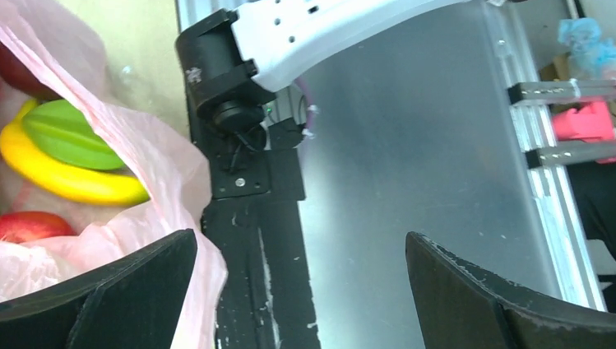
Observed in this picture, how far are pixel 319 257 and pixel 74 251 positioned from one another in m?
0.251

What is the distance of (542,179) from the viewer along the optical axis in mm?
569

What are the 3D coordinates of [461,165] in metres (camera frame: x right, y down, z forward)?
(0.232, -0.014, 0.525)

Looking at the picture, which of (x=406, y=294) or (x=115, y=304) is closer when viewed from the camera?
(x=115, y=304)

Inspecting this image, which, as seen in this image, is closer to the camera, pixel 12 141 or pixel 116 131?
pixel 116 131

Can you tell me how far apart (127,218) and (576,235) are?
0.649 m

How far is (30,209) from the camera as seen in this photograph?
350 millimetres

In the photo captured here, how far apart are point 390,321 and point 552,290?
11.29 inches

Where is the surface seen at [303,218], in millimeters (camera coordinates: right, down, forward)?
(-6, 54, 432)

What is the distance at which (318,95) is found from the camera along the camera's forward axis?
479 mm

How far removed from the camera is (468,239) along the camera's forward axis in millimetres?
497

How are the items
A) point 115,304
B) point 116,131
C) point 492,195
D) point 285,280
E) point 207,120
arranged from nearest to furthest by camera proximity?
point 115,304
point 116,131
point 207,120
point 285,280
point 492,195

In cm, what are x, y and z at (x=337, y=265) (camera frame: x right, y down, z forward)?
(3.7, 11.2, 43.1)

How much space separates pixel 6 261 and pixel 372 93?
0.435 m

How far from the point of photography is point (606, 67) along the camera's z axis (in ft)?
5.271

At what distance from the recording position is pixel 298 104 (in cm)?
46.3

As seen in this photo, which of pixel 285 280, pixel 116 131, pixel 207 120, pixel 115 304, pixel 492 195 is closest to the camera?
pixel 115 304

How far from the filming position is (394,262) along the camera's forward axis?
0.454 metres

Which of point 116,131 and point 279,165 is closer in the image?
point 116,131

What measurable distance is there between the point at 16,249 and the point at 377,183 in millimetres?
374

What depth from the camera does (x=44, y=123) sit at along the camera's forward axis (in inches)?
13.25

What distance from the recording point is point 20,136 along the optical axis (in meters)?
0.340

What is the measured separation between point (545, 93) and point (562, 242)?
0.251m
